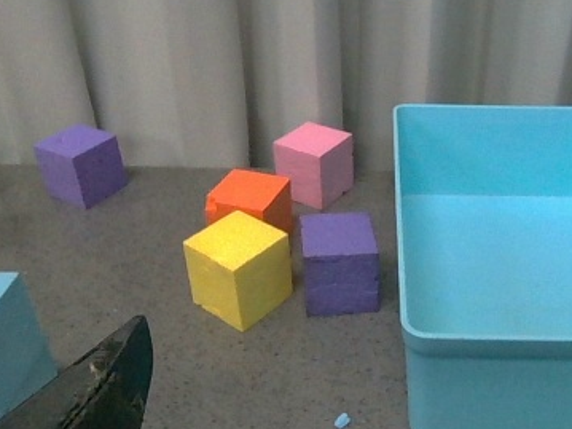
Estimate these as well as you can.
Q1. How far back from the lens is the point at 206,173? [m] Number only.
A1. 0.728

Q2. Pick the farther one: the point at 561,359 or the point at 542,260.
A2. point at 542,260

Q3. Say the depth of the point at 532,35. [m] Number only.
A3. 0.644

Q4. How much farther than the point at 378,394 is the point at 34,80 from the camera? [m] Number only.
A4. 0.255

